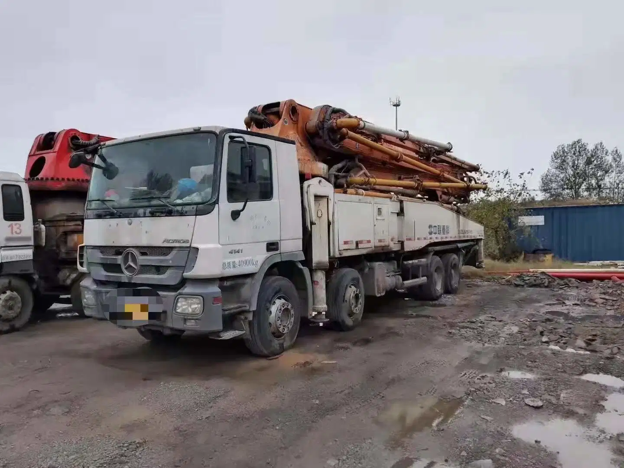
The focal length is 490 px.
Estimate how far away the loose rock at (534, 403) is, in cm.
453.1
